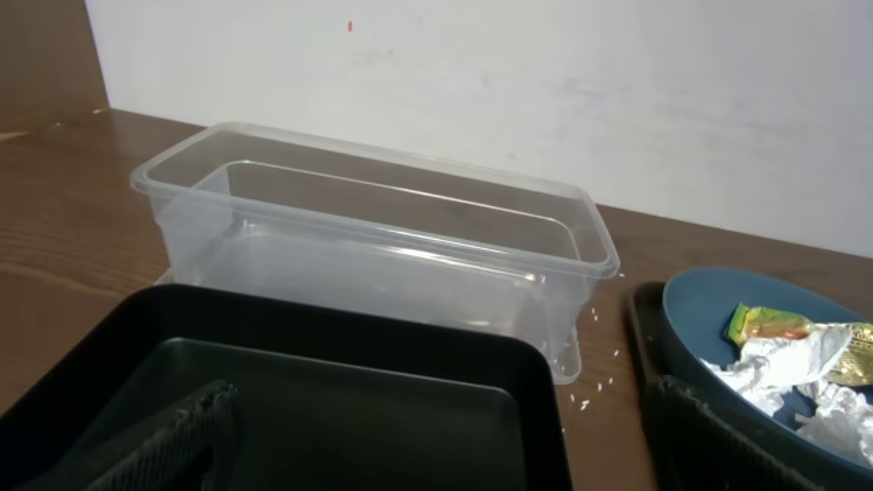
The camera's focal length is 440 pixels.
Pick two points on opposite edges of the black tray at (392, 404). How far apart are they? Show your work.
Physical size: about 27.1 cm
Edge pixels: (33, 387), (553, 387)
Size in the image = 553 - 33 = 520 px
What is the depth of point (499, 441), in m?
0.274
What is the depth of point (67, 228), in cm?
39.2
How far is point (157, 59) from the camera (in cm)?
59.4
